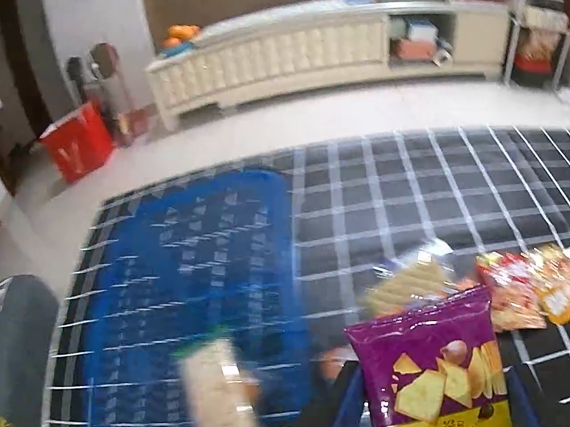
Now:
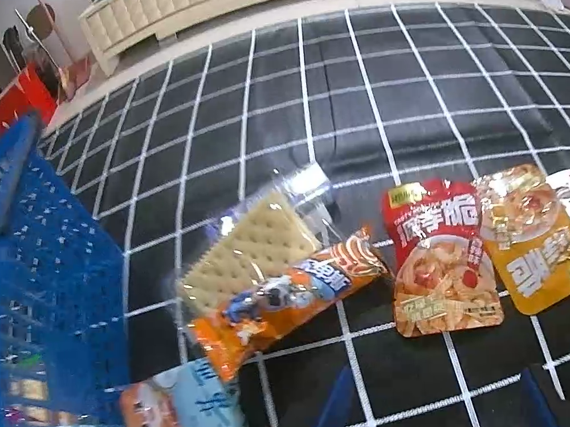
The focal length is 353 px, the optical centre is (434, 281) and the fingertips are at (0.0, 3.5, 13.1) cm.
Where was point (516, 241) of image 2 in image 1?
[549, 287]
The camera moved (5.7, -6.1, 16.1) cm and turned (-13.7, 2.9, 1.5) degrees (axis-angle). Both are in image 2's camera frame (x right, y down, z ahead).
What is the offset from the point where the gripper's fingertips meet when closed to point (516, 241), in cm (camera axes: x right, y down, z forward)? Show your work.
Same point in image 1: (549, 287)
Lens distortion: small
With the camera's turn undone = (549, 287) rotated by (13.7, -2.9, -1.5) degrees = (531, 199)
Shift in y = 199 - 241 = -42 px
Pixels from centre = 199 - 281 = -82 px
Depth = (focal length * move down - pixels from centre * move ahead) / shift = (353 * (-6.1) - (-82) * 16.1) / (-42) = (-2153.3 - (-1320.2)) / (-42) = -833.1 / (-42) = 19.8 cm
Right of the camera = (x - centre x) * depth / focal length = (516 - 434) * 19.8 / 353 = 4.6 cm
Down from the camera = (y - centre y) * depth / focal length = (241 - 281) * 19.8 / 353 = -2.2 cm
Offset = (right, down, depth) - fingertips = (4.6, -2.2, 19.8) - (0.0, 3.5, 13.1) = (4.6, -5.7, 6.7) cm
Between the fingers? no
